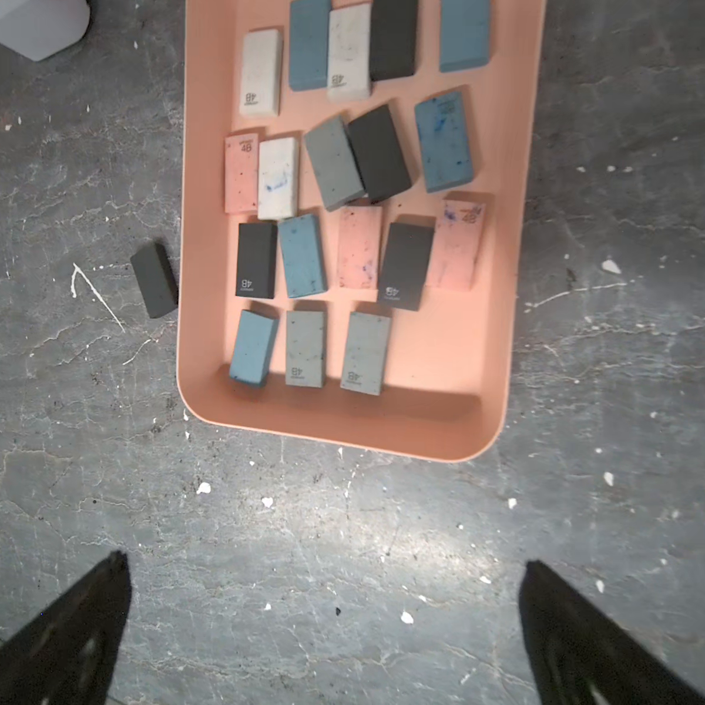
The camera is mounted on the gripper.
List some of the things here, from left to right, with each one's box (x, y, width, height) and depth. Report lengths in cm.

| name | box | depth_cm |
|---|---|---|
| black eraser | [130, 242, 48, 76] | 28.7 |
| pink plastic tray | [177, 0, 368, 462] | 23.8 |
| pink eraser | [224, 133, 35, 81] | 25.7 |
| blue eraser | [230, 310, 48, 77] | 26.2 |
| black eraser | [236, 222, 41, 77] | 25.9 |
| white eraser | [239, 29, 44, 88] | 24.7 |
| white eraser | [258, 137, 42, 83] | 24.9 |
| blue eraser | [278, 214, 50, 84] | 24.8 |
| gray eraser | [286, 311, 40, 77] | 25.2 |
| blue eraser | [288, 0, 43, 92] | 23.7 |
| white eraser | [327, 3, 44, 98] | 23.3 |
| pink eraser | [337, 206, 45, 83] | 23.5 |
| gray eraser | [341, 312, 50, 83] | 24.1 |
| black eraser | [348, 105, 64, 98] | 23.1 |
| black eraser | [370, 0, 49, 82] | 22.4 |
| black eraser | [377, 223, 57, 88] | 23.0 |
| blue eraser | [415, 91, 59, 102] | 22.1 |
| pink eraser | [426, 200, 60, 91] | 22.1 |
| blue eraser | [439, 0, 52, 72] | 21.3 |

